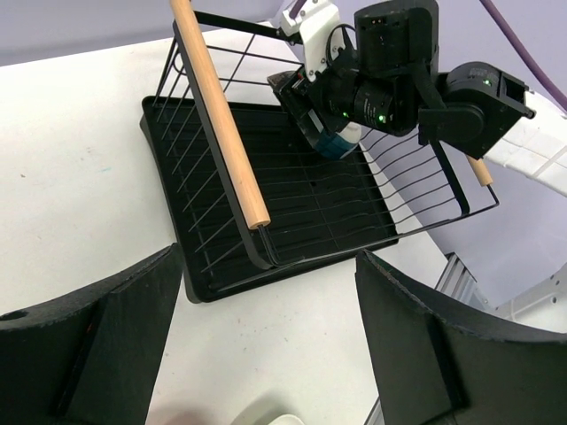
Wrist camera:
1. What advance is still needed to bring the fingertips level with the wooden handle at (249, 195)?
103mm
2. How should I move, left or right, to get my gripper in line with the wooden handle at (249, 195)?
left
